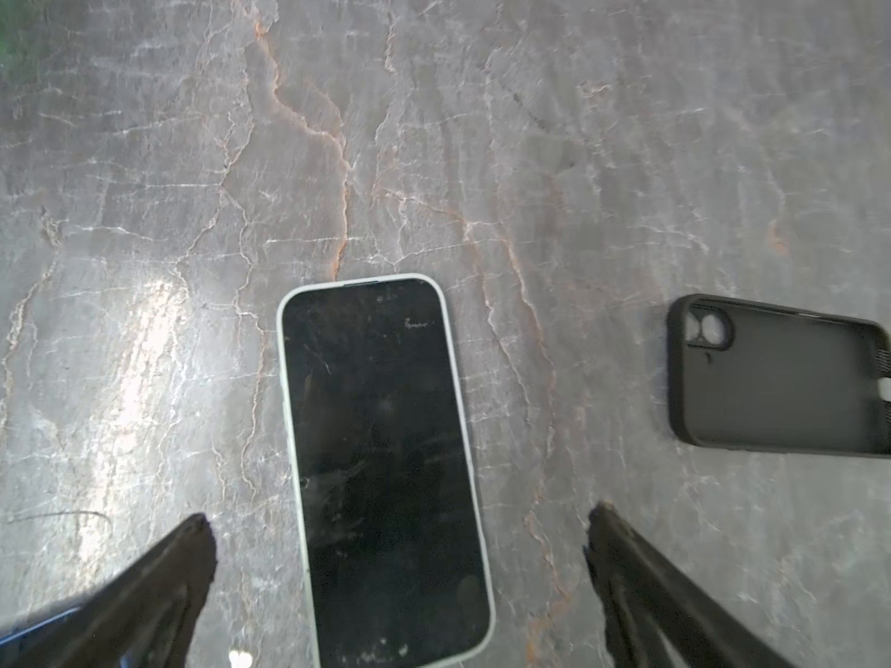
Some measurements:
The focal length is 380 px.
Query: Along the gripper's forward direction, how far do the fingertips have left to the black case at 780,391?
Result: About 10.7 centimetres.
Query: How do I reposition the tool tip sideways and up or down so it's aimed at the phone at 397,585?
Result: Right by 0.1 centimetres; down by 7.3 centimetres.
Query: What advance is still needed to bring the fingertips level with the phone at 397,585?
Result: About 3.1 centimetres.
Query: Need to know: does aligning with the black case require a leftward move of the jaws? Yes or no?
Result: No.
